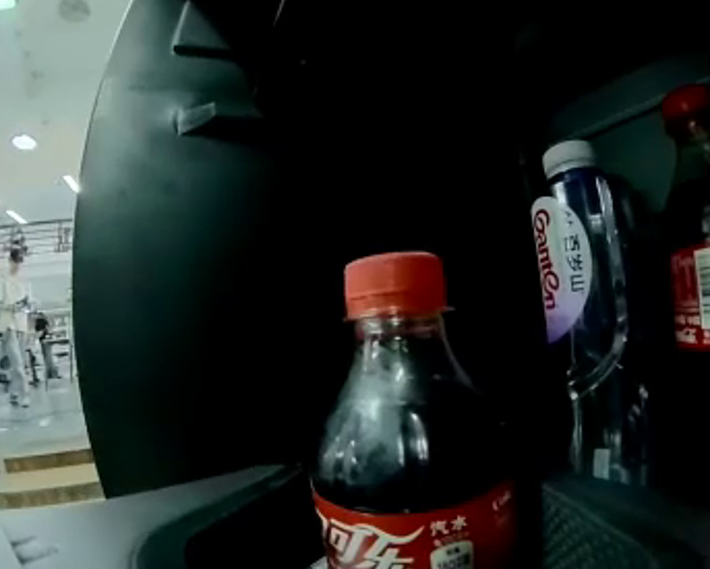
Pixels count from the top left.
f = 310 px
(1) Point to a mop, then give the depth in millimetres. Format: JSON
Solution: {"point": null, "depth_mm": null}
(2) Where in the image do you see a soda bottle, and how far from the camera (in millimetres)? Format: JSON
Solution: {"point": [410, 478], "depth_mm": 66}
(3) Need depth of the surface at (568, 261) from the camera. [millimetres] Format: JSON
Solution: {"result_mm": 132}
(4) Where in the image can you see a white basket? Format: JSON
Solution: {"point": null}
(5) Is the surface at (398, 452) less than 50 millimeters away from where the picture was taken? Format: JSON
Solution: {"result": false}
